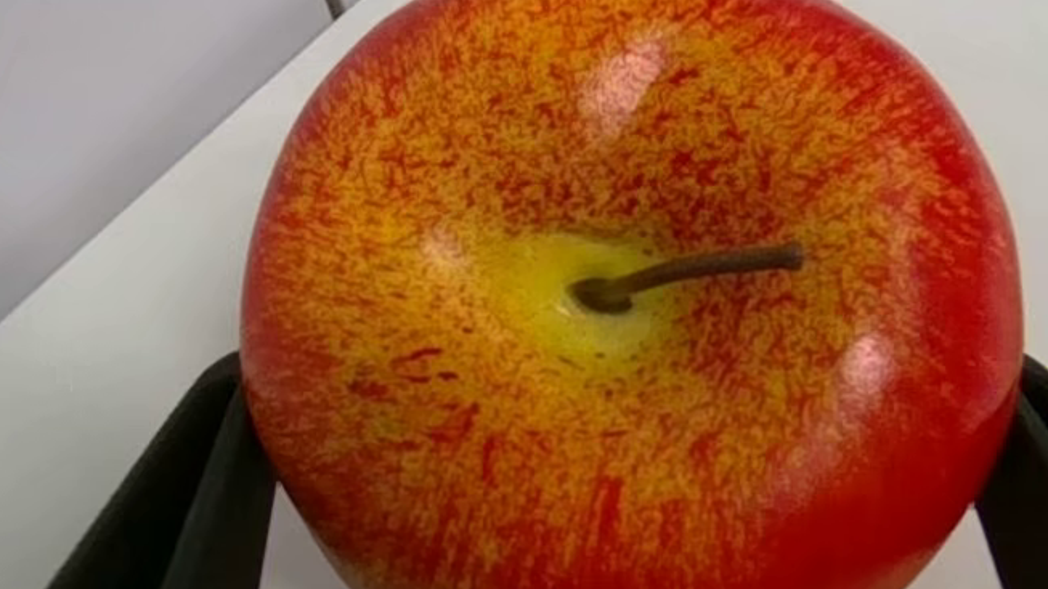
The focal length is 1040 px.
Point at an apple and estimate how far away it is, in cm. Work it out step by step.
Location: (708, 406)
Edge pixels: (243, 319), (1019, 319)
Size in pixels = 1019 - 243 = 776 px
Actual size ≈ 7.0 cm
Depth = focal length · actual size / size in pixels = 1040 · 7.0 / 776 = 9.4 cm
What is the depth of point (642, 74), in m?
0.094
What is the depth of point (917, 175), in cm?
8.9
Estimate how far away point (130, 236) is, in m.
0.221
